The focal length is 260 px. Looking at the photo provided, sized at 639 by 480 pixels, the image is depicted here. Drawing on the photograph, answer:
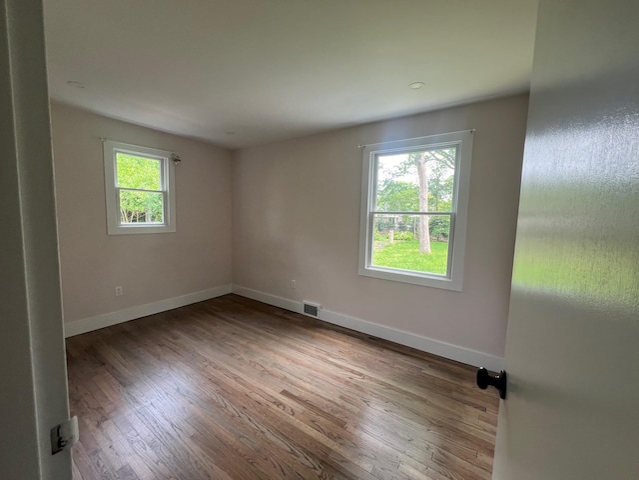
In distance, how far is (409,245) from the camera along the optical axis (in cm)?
284

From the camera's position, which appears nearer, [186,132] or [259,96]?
[259,96]

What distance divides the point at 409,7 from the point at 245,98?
1568 mm

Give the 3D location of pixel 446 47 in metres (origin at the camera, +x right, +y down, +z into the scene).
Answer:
(0.80, -1.21, 1.62)

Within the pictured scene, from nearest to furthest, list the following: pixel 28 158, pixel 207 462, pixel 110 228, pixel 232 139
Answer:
pixel 28 158 → pixel 207 462 → pixel 110 228 → pixel 232 139

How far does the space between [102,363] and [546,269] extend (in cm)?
325

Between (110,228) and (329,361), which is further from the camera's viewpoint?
(110,228)

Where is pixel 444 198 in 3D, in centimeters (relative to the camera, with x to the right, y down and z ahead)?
(126, -42, 261)

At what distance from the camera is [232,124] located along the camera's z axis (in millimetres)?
3107

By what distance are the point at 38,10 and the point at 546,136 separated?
3.14ft

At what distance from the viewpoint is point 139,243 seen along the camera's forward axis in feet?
11.2

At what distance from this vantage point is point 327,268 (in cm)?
342

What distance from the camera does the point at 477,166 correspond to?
2.38 metres

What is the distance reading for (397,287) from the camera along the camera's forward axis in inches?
113

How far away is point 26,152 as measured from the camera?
41cm

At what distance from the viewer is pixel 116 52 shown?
1.75 metres

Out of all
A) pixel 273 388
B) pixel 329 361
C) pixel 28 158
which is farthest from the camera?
pixel 329 361

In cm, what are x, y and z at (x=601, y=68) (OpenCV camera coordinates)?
(35, -21, 32)

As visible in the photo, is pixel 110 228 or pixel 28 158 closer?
pixel 28 158

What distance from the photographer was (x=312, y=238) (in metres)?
3.54

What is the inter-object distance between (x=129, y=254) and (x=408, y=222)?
138 inches

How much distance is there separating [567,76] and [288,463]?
1936 mm

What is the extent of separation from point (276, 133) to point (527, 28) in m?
2.66
